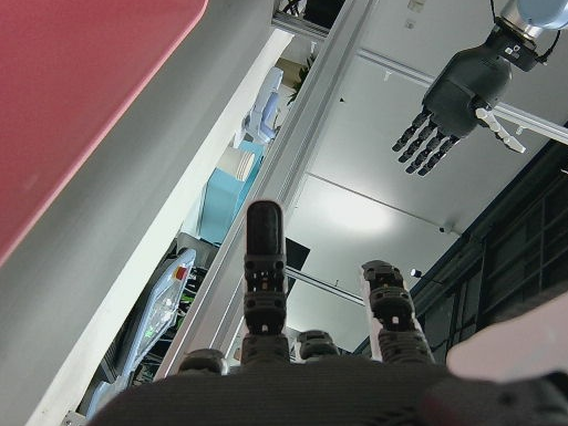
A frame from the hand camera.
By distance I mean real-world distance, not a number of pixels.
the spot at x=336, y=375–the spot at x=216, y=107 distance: 33.5 inches
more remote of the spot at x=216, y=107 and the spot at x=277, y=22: The spot at x=277, y=22
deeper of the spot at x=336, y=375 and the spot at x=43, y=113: The spot at x=43, y=113
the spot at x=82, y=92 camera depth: 11.6 inches
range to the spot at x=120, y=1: 13.3 inches
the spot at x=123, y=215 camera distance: 26.4 inches
